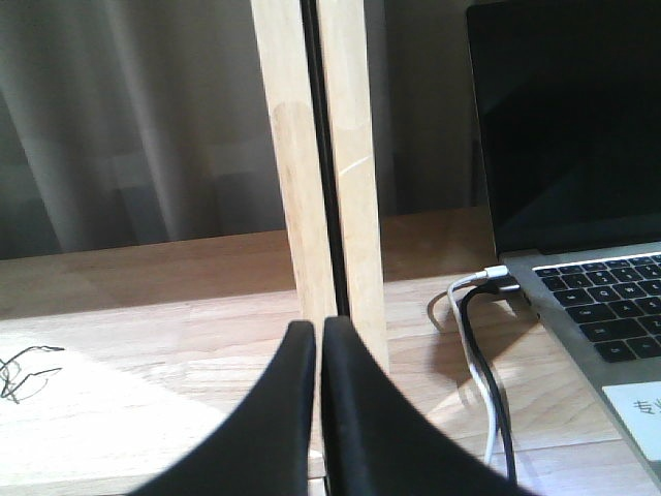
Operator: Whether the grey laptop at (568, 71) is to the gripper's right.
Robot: yes
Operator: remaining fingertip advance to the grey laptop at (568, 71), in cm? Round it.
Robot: approx. 35cm
